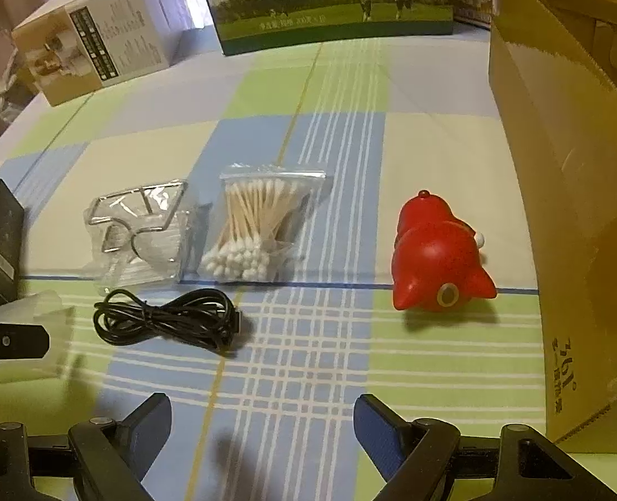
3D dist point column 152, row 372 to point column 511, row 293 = 20 centimetres
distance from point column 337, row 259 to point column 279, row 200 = 5 centimetres
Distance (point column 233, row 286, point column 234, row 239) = 3 centimetres
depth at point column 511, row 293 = 21 centimetres
